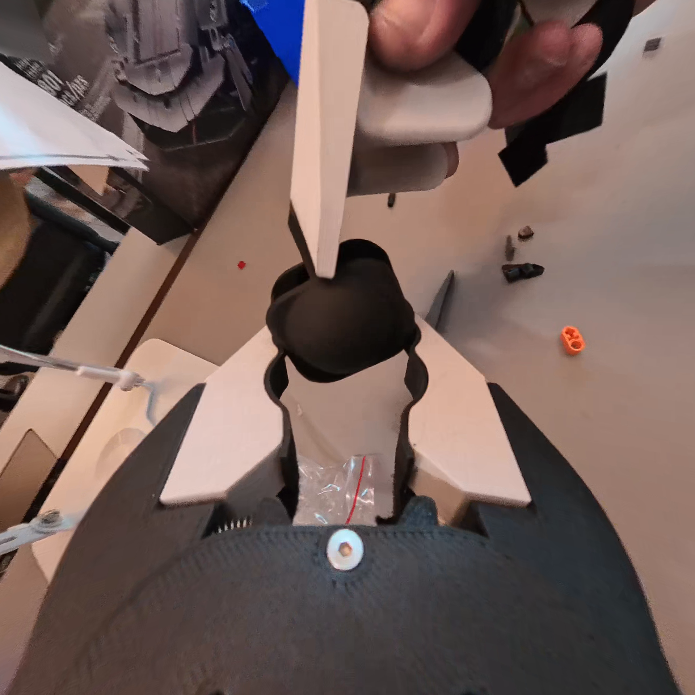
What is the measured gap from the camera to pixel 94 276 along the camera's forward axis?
102.2 centimetres

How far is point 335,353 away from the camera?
0.10m

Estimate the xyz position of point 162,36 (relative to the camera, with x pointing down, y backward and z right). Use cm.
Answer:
(-30.6, -28.7, -18.2)

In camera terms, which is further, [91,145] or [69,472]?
[69,472]

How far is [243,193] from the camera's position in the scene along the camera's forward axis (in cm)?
36.2

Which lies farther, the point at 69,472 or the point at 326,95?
the point at 69,472

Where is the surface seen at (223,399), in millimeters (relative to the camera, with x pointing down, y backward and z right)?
(15, -85, -36)

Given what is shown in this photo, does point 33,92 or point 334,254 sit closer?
point 334,254

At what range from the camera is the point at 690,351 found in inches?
5.89

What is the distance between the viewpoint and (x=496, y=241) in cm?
21.2

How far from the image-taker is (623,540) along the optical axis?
0.445 ft

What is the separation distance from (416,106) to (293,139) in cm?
34.5

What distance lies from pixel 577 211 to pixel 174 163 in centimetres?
39.2

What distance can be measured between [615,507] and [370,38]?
8.31 inches

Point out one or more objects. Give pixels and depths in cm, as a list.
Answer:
- black rubber tire [338,327]: 9.4 cm

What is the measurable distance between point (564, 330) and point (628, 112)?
0.586 ft

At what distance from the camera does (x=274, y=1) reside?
293 mm

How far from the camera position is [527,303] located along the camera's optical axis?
0.619 ft
